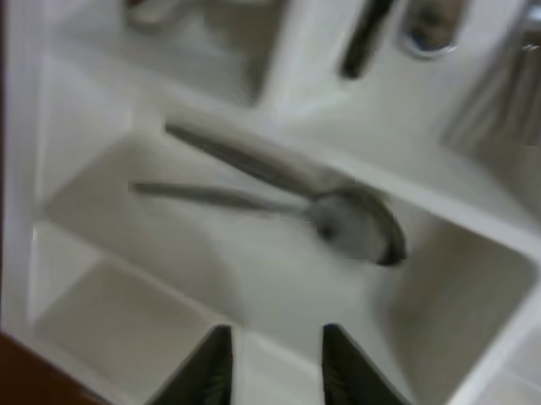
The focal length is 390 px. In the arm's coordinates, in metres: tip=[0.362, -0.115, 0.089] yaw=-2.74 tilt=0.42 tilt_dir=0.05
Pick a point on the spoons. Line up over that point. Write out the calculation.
Spoons: pixel (350, 222)
Spot straight below the gripper: (354, 230)
Error right in the image ≈ -0.002 m
Error up in the image ≈ 0.003 m
Image right, in the arm's axes = (cos(yaw), sin(yaw)) = (cos(-2.74), sin(-2.74)) = (-0.920, -0.391)
Image up, in the arm's axes = (-sin(yaw), cos(yaw)) = (0.391, -0.920)
Move = error right × image right + error up × image up = -0.002 × (-0.920, -0.391) + 0.003 × (0.391, -0.920) = (0.003, -0.002) m
New position = tip + move = (0.362, -0.115) + (0.003, -0.002) = (0.365, -0.117) m
Distance to move = √(0.003² + (-0.002)²) = 0.004 m
Lined up before moving (within 0.02 m)? 0.004 < 0.02, so yes
